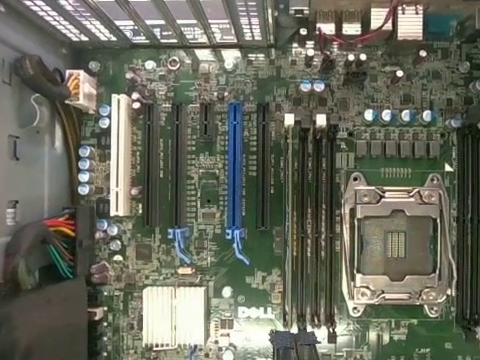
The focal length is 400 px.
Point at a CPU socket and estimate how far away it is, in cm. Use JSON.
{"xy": [398, 262], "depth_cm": 28.1}
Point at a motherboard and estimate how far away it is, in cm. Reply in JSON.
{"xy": [329, 193], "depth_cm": 28.4}
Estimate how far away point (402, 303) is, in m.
0.278
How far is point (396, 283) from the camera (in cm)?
27.9
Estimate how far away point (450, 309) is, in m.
0.282
